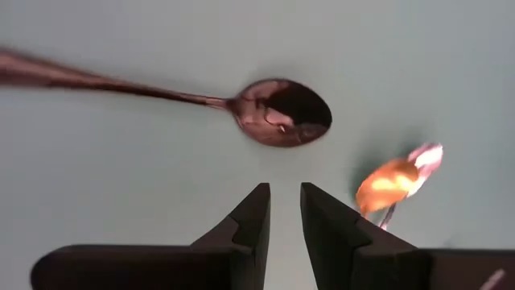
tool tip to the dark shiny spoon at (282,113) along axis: 0.037 m.
